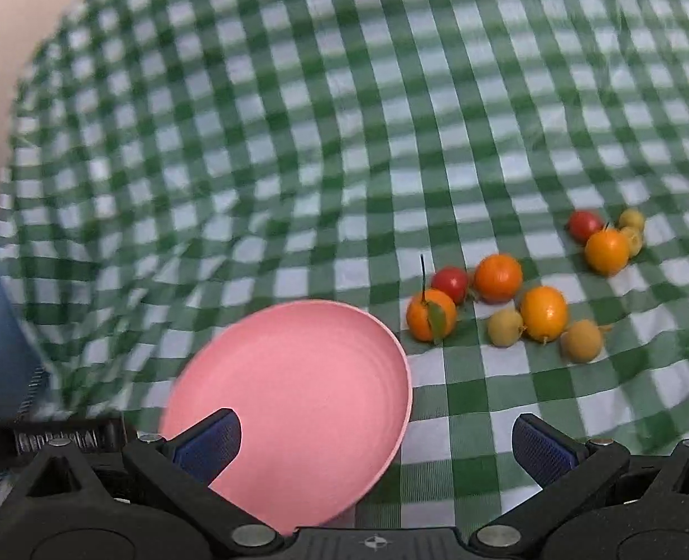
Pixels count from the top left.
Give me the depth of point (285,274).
0.44 m.
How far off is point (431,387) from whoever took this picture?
0.30 m.
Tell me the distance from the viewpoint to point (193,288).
0.46 m.
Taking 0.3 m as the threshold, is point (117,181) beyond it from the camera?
Yes.
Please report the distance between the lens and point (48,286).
0.45 m.
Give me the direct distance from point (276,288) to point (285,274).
0.02 m.
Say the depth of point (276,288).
0.43 m.
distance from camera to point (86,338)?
0.46 m.
